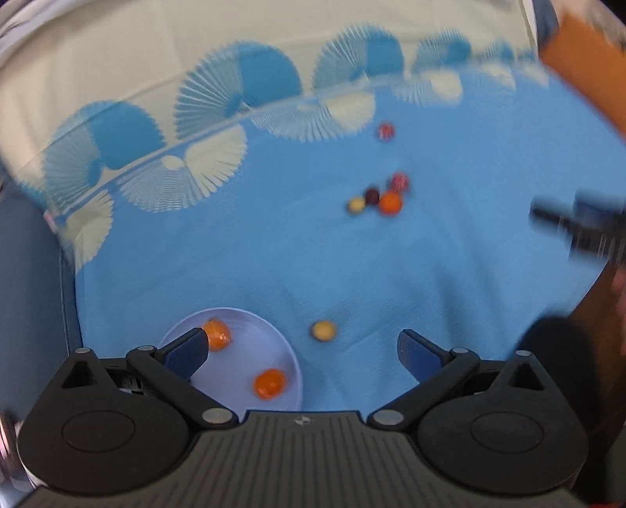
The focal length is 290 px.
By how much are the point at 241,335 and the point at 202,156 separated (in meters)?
0.380

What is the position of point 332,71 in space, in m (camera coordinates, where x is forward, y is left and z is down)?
(0.537, -0.059, -0.411)

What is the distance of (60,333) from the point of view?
1.084ft

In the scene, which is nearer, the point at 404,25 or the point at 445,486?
the point at 445,486

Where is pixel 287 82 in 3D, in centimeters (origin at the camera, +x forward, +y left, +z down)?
(51.8, 3.7, -36.5)

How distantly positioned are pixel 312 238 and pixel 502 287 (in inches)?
12.41

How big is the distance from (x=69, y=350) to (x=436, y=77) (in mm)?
1049

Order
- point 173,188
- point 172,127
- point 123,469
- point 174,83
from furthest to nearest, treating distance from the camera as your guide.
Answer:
point 173,188 → point 172,127 → point 174,83 → point 123,469

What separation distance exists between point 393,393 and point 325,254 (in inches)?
8.72

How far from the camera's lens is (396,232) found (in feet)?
1.459

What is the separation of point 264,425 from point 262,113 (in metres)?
0.599

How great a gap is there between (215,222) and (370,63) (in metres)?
0.504

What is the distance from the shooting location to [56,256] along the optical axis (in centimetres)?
40.2

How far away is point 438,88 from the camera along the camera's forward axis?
656mm

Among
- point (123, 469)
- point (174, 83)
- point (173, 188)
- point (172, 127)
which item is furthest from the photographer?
point (173, 188)

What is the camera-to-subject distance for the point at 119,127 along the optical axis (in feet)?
1.349

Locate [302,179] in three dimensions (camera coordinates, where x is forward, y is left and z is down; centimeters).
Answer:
(51.1, 0.5, -14.6)

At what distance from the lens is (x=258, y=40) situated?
16.83 inches

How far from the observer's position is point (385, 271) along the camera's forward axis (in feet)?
1.357

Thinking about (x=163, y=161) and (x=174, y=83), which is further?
(x=163, y=161)

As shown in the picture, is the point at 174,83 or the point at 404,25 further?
the point at 404,25

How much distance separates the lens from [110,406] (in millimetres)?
54

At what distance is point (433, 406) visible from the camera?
64 millimetres
